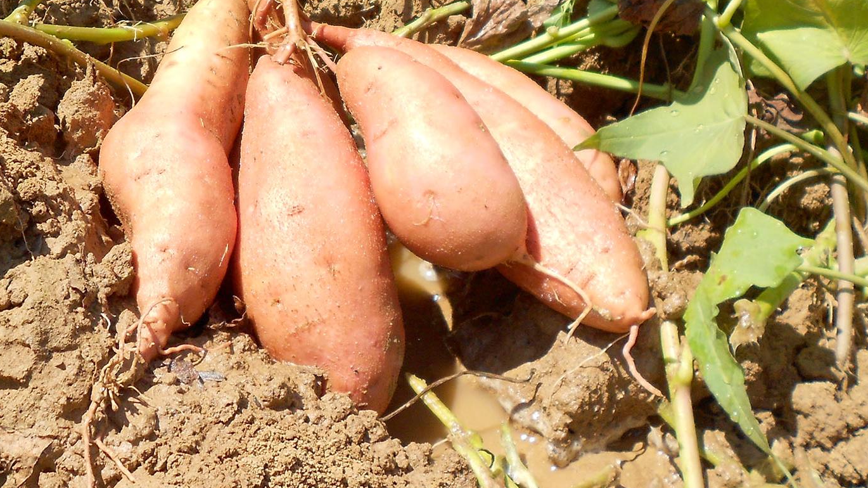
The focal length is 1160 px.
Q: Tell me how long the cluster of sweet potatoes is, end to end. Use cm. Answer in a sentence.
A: The longest measurement of the cluster of sweet potatoes is around 23.3 centimetres.
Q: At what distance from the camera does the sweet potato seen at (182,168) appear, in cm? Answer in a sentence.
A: The scene depth at the sweet potato seen at (182,168) is 51.4 centimetres.
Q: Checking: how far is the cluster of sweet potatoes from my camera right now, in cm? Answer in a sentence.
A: In this image, the depth of the cluster of sweet potatoes is roughly 51.2 centimetres.
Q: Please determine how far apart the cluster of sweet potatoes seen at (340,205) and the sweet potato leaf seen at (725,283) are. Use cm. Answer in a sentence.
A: The distance from the cluster of sweet potatoes seen at (340,205) to the sweet potato leaf seen at (725,283) is 16.4 centimetres.
